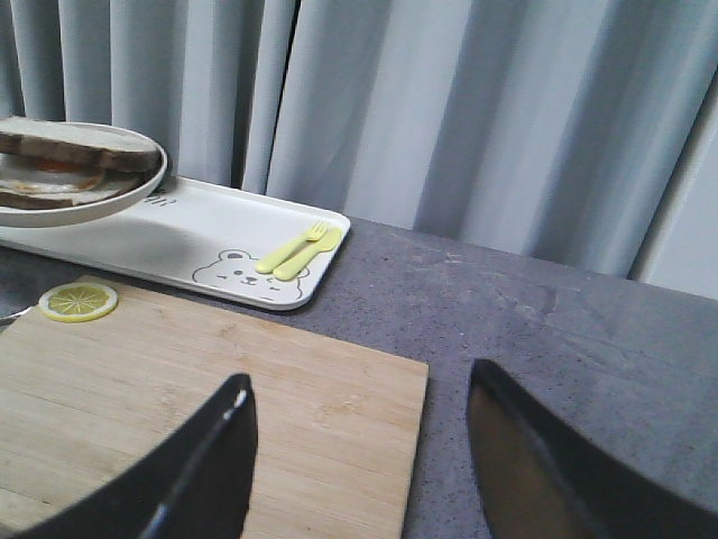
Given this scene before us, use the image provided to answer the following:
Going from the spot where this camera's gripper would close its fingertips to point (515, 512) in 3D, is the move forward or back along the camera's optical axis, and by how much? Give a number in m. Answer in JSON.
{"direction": "back", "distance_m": 0.030}

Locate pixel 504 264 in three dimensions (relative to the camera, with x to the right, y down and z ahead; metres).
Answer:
(0.197, 0.010, 0.734)

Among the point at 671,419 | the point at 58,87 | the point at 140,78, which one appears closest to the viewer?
the point at 671,419

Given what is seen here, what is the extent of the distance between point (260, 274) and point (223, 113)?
30.5 centimetres

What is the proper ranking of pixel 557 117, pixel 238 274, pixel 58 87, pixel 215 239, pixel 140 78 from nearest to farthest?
pixel 238 274
pixel 215 239
pixel 557 117
pixel 140 78
pixel 58 87

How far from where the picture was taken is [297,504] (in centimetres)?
32.6

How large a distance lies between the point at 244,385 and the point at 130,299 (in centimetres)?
42.1

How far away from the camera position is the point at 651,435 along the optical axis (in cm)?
46.4

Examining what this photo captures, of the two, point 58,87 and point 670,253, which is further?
point 58,87

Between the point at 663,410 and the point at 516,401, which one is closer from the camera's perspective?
the point at 516,401

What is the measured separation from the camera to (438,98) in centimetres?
72.0

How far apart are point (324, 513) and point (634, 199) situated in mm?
605

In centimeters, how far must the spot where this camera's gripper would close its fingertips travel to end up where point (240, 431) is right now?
3.1

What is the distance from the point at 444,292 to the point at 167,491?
0.580 m

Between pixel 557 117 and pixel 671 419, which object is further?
pixel 557 117

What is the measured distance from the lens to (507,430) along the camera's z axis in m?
0.088

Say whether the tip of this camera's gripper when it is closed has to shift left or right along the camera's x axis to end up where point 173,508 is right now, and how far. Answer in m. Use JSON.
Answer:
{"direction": "left", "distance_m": 0.025}

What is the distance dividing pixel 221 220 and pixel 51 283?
230 millimetres

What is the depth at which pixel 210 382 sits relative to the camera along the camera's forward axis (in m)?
0.410

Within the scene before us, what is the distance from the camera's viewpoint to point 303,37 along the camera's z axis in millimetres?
713

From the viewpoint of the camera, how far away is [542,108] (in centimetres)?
71.3

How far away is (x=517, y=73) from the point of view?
714 millimetres

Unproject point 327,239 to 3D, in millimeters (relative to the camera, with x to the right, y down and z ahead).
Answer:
(-36, -21, 692)

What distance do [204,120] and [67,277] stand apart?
1.126 feet

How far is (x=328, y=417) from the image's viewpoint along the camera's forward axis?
1.299 ft

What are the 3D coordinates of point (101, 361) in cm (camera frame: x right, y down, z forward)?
(-18.8, 7.7, 41.1)

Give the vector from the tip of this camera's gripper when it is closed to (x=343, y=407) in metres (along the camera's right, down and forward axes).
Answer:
(-0.012, 0.079, 0.291)
